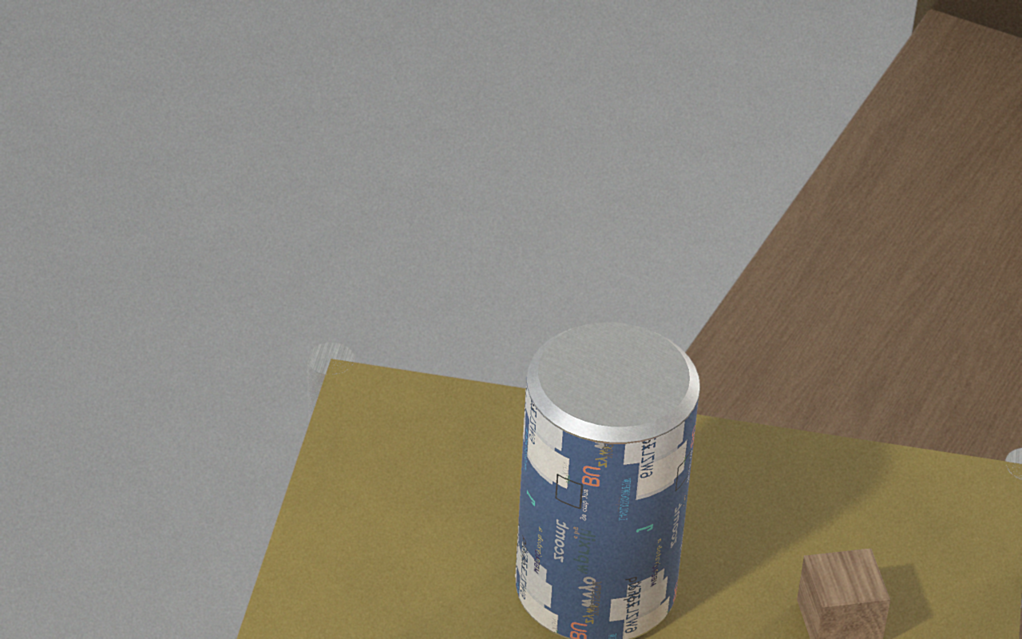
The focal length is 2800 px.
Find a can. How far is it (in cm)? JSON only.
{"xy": [604, 480], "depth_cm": 105.9}
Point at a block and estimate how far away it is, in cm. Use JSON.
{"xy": [843, 596], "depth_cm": 111.3}
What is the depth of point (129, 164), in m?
3.394
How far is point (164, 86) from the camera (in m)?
3.510
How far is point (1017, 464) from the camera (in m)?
1.212
